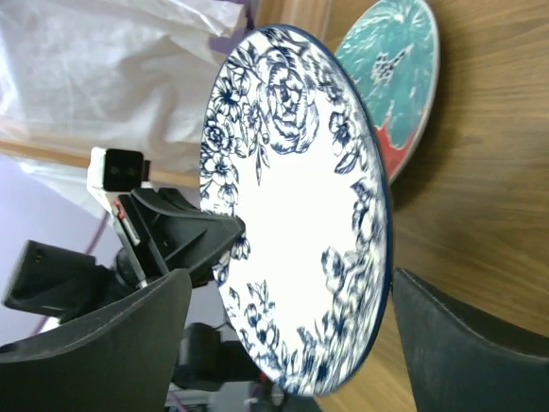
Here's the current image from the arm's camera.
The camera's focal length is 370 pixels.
**How far forward until the jaws are level with the patterned plate at (290, 164)? No need to be exact. Spell it out.**
Nine centimetres

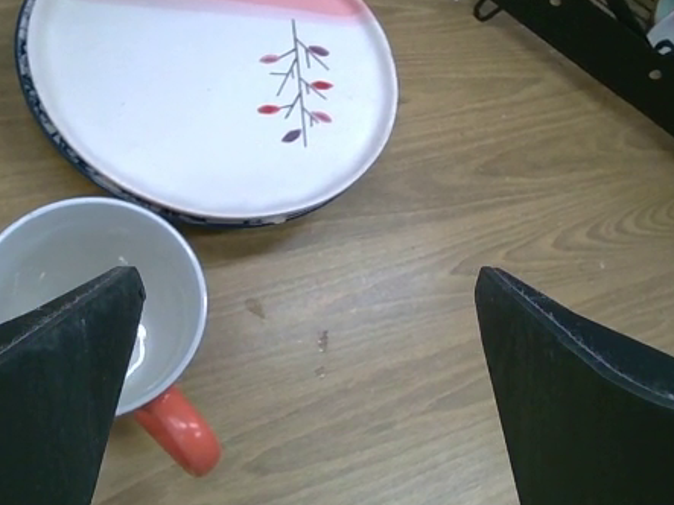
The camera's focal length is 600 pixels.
**How far forward until the jaws are level with the patterned plate at (209, 73)? No need to be exact. Spell it out.**
Nineteen centimetres

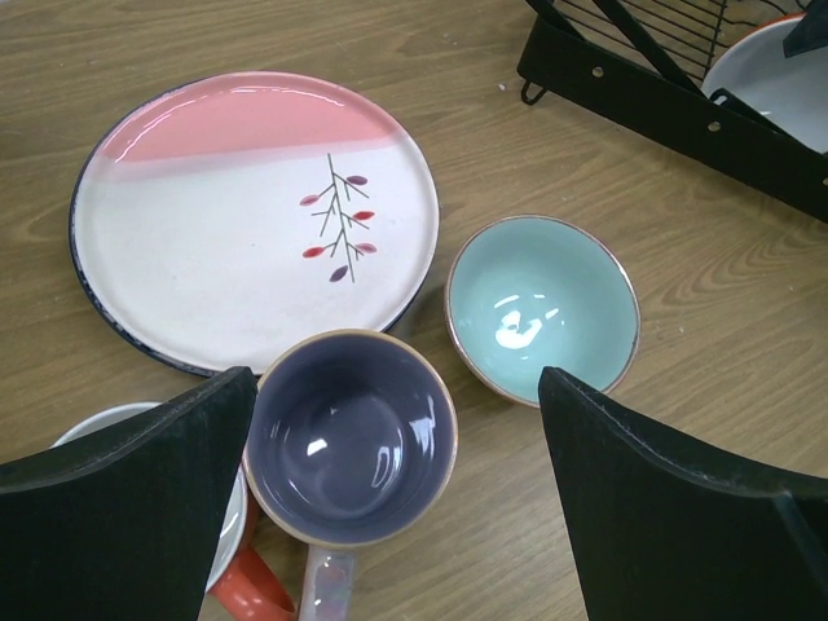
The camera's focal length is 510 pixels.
**How far forward until the jaws are level with the pink-and-cream plate at (254, 214)? No need to be exact. Spell it out.**
Sixteen centimetres

